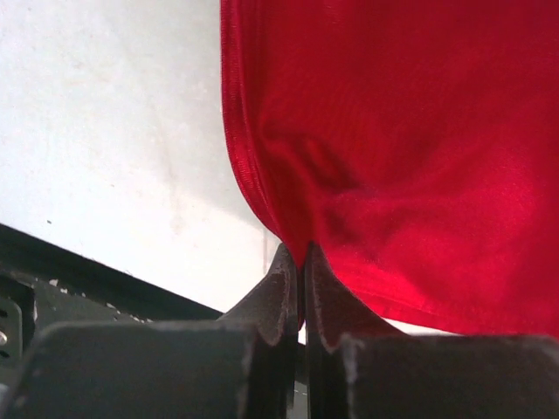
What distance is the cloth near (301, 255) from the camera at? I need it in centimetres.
Approx. 13.2 cm.
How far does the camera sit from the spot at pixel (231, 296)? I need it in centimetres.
Approx. 18.0 cm.
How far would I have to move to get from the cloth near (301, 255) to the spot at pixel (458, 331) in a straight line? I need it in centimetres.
Approx. 8.9 cm.
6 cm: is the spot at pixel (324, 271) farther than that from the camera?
Yes.
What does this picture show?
A dark gripper is pinching the edge of a piece of red fabric that lies on a white surface.
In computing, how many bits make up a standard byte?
Eight
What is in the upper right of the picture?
A red cloth
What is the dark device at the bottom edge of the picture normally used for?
Gripping and picking up objects
